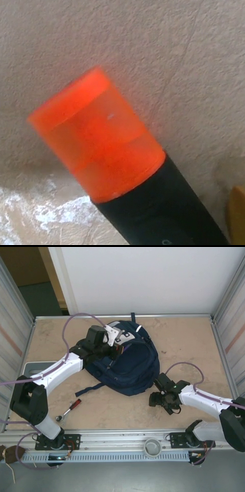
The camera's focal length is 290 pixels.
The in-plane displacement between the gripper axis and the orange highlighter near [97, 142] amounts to 3 millimeters left and 28 millimeters up.
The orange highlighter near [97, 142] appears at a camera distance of 77 millimeters.
